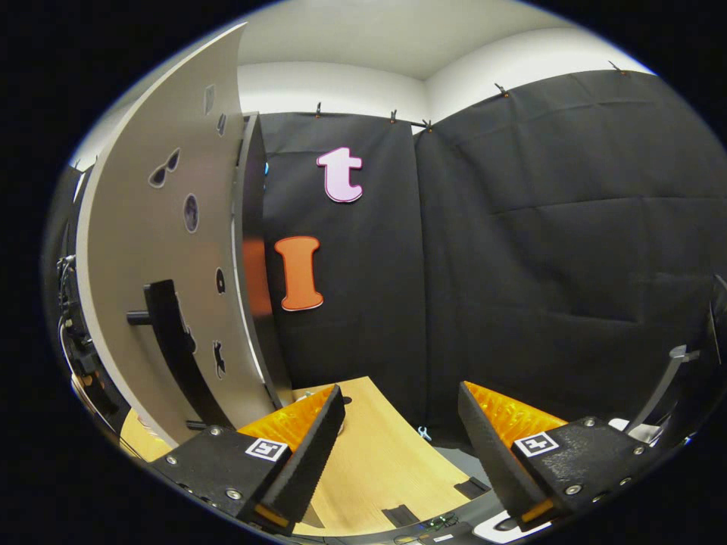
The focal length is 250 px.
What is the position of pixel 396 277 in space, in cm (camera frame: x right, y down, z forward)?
(5.7, 1.0, 41.7)

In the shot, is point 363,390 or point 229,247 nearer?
point 229,247

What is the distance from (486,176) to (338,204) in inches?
9.34

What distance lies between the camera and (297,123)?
34.7cm

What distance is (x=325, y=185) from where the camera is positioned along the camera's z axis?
371mm

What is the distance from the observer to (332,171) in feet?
1.221

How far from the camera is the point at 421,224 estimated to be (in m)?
0.423

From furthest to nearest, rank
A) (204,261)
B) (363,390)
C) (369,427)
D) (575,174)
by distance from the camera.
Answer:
(363,390) → (369,427) → (575,174) → (204,261)

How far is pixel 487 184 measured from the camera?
0.964 ft

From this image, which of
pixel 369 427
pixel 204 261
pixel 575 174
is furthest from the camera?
pixel 369 427

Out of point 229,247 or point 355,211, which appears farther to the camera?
point 355,211

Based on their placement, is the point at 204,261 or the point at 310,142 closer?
the point at 204,261

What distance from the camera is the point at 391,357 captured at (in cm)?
42.3

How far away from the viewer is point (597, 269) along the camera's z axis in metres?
0.163

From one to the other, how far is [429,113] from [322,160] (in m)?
0.453

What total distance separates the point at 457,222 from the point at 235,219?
0.319 m

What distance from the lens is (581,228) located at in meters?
0.176

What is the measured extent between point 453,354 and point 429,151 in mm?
432

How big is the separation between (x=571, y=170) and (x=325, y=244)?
369 millimetres

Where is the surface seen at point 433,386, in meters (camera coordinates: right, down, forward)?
(0.137, 0.267, 0.428)

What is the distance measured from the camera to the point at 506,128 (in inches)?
9.43

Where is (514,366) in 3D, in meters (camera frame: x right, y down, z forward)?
(0.208, 0.152, 0.266)

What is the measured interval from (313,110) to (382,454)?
1.978ft
